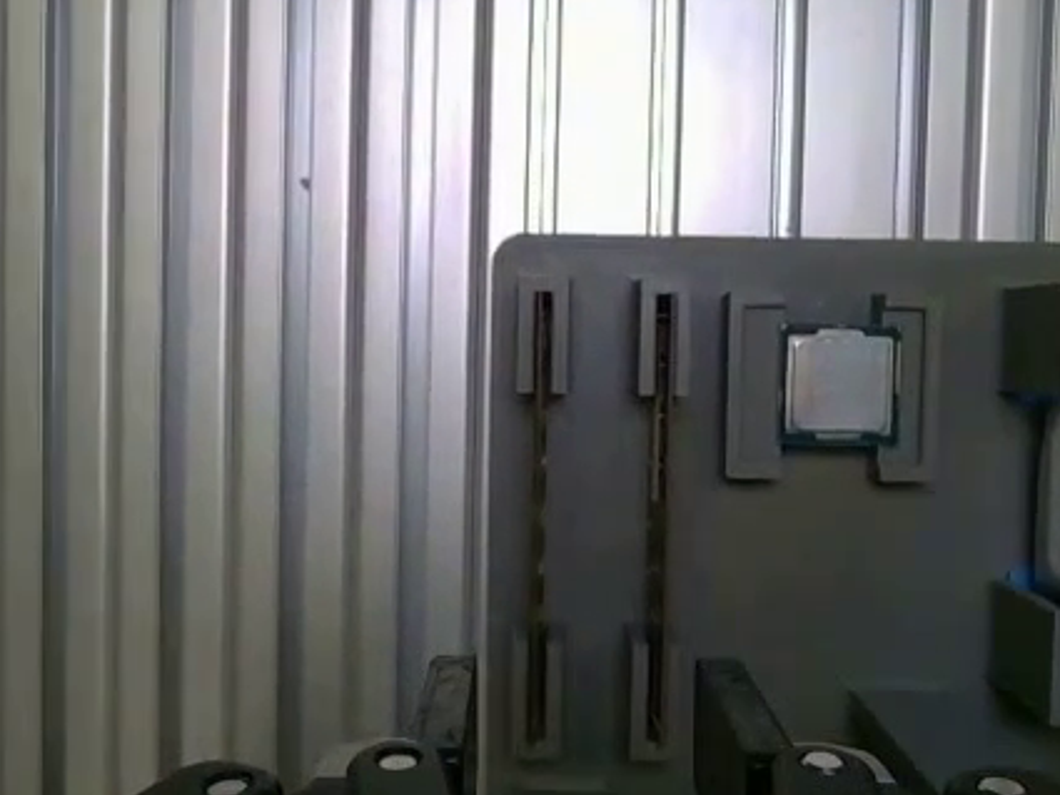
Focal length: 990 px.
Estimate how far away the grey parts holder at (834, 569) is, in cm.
31.2
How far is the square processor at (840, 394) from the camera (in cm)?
30.5
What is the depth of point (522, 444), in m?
0.312
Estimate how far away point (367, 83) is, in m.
0.317
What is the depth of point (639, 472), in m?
0.311
